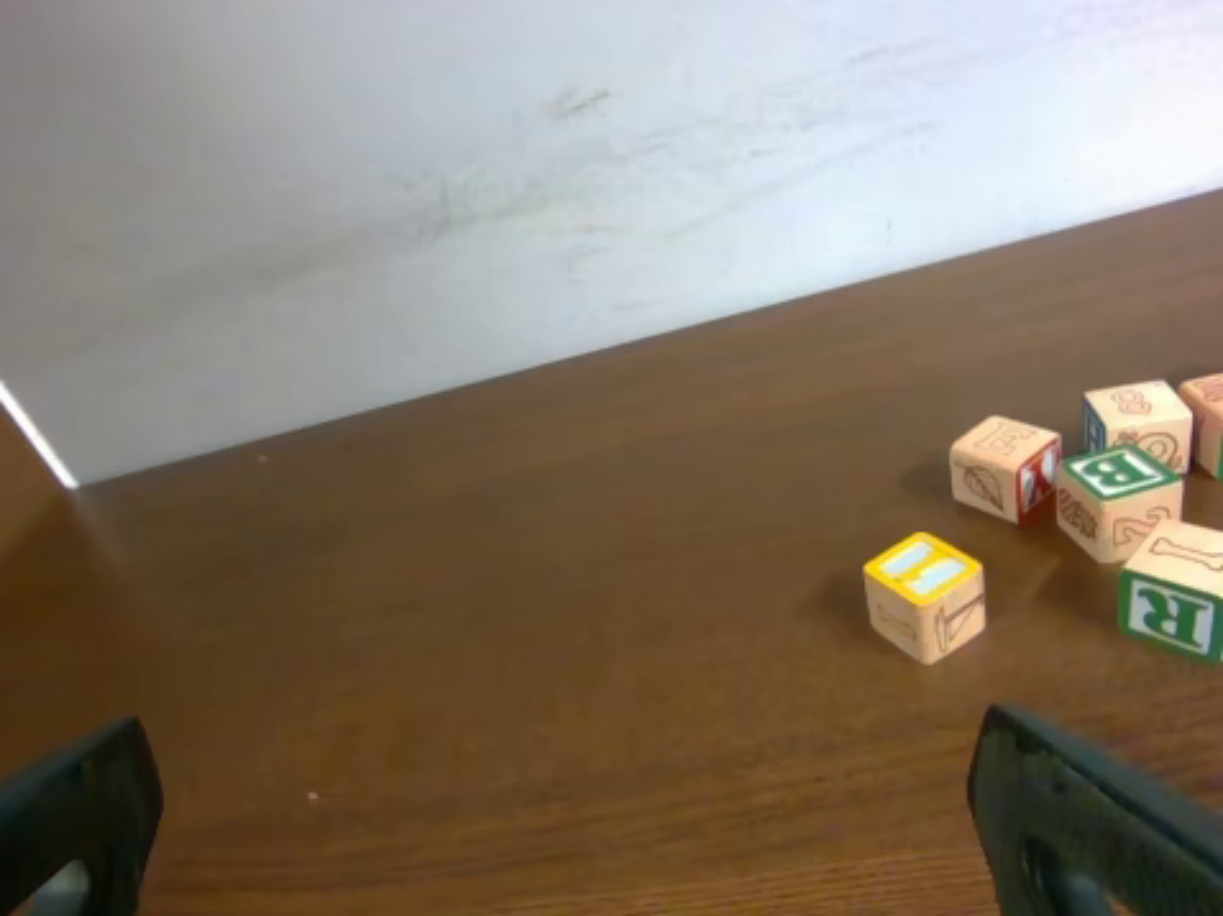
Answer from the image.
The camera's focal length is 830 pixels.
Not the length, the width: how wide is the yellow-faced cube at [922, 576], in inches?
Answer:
Roughly 1.7 inches.
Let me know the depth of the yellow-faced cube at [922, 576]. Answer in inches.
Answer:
Roughly 11.6 inches.
